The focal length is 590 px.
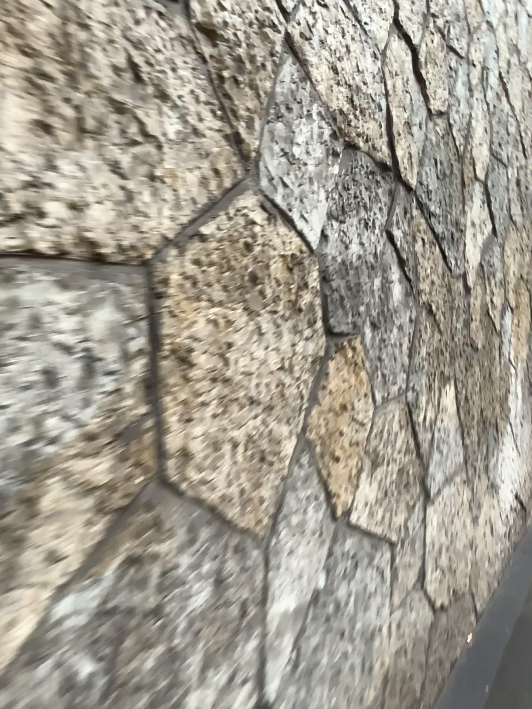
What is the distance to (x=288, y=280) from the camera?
3.90 ft

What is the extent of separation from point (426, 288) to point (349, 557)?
90 cm

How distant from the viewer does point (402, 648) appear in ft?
5.81

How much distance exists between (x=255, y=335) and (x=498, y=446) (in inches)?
78.8

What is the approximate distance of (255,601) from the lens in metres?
1.10

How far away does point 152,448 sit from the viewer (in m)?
0.87

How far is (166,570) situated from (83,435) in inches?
11.1

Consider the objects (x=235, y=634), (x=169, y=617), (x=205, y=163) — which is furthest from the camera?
(x=235, y=634)

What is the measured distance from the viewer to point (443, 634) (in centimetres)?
212

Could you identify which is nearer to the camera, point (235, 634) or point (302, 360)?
point (235, 634)

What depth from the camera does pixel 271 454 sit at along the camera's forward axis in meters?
1.15

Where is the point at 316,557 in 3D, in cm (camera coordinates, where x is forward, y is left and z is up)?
(131, -11, -47)

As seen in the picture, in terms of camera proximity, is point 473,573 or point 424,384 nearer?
point 424,384

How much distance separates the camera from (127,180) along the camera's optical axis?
82 centimetres

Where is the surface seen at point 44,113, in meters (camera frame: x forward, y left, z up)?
(0.71, 0.26, 0.28)

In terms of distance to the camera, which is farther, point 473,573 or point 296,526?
point 473,573

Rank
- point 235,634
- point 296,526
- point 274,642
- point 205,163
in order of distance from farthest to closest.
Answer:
point 296,526 → point 274,642 → point 235,634 → point 205,163

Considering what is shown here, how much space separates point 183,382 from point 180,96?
45 centimetres

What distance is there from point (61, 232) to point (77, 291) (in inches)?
2.9

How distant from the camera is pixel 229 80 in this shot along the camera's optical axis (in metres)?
1.02

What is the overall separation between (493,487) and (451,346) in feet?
3.09

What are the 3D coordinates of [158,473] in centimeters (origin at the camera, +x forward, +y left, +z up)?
(88, 16, -19)

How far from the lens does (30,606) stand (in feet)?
2.28
